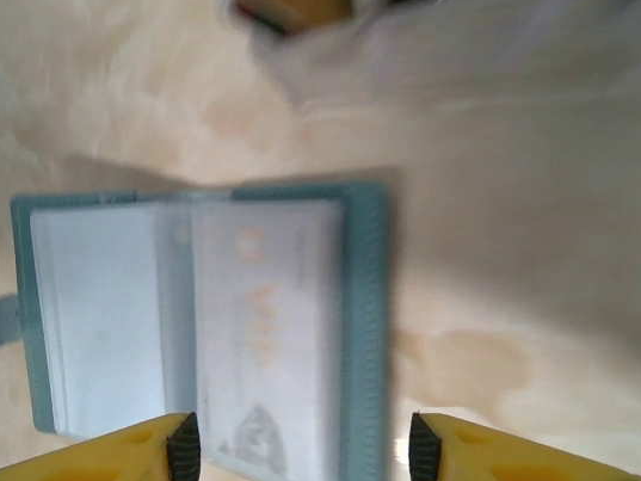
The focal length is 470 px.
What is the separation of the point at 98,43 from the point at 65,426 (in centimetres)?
16.7

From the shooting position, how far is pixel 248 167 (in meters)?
0.167

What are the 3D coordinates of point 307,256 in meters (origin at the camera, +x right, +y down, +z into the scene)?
(-0.004, 0.005, 0.145)

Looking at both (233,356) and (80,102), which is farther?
(80,102)

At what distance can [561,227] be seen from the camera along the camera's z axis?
0.122 metres

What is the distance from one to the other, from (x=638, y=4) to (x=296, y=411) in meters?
0.141

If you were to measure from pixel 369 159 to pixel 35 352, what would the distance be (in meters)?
0.167

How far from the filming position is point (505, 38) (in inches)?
4.99

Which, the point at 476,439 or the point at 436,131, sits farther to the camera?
the point at 436,131

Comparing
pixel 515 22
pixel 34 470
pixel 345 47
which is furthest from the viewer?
pixel 345 47

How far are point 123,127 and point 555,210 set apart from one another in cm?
16.8

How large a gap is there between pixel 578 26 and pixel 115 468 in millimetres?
138

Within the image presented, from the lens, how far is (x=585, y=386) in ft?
0.394

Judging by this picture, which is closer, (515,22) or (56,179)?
(515,22)

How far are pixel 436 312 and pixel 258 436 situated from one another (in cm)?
7.4

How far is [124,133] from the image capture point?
198 millimetres

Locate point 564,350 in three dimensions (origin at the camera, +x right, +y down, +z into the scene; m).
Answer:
(0.063, 0.029, 0.122)

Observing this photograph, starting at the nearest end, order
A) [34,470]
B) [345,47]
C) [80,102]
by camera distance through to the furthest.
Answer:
[34,470] < [345,47] < [80,102]

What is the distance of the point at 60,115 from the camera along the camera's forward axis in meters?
0.218

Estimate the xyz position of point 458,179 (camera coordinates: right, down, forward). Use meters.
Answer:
(0.039, -0.017, 0.134)

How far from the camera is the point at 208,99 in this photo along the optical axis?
17.5 cm

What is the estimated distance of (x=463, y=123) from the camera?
0.132m

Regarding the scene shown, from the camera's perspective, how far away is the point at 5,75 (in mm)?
239
